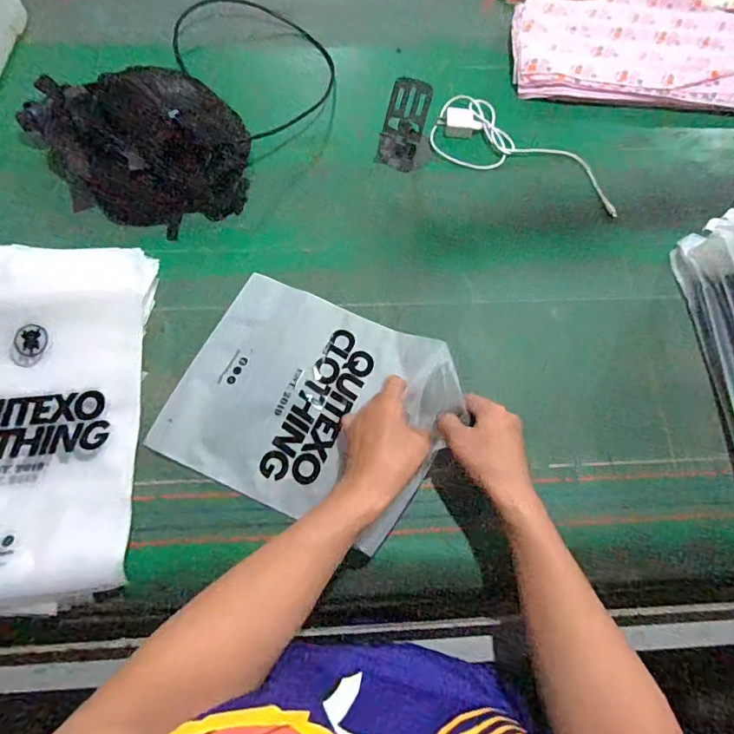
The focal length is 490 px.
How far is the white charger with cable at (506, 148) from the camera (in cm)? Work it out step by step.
Endpoints: (428, 143), (613, 205)
Physical size ≈ 30.1 cm
Size in pixels = √((613 − 428)² + (205 − 143)²) = 195 px
Depth = focal length × physical size / size in pixels = 490 × 30.1 / 195 = 75.6 cm
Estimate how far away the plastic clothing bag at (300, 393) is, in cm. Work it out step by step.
Endpoints: (199, 349), (429, 469)
Physical size ≈ 29.9 cm
Size in pixels = √((429 − 199)² + (469 − 349)²) = 259 px
Depth = focal length × physical size / size in pixels = 490 × 29.9 / 259 = 56.6 cm
